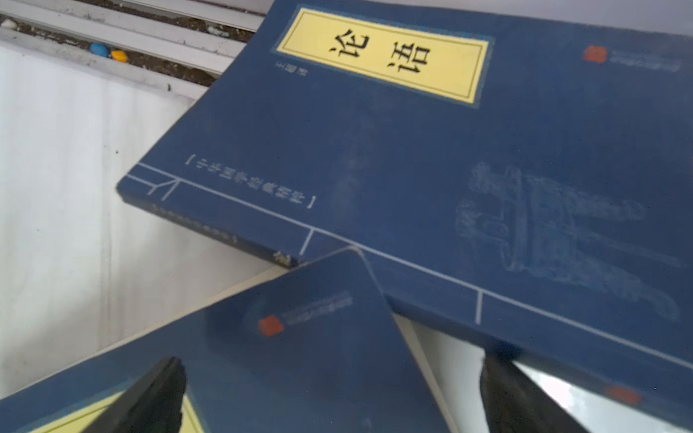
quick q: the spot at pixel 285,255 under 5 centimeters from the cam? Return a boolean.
False

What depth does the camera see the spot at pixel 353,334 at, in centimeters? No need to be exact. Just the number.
10

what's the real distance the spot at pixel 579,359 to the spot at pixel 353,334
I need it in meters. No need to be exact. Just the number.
0.06

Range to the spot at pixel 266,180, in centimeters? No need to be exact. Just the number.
12

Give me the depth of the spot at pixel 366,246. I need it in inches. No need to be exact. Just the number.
4

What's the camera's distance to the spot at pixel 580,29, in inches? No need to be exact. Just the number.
5

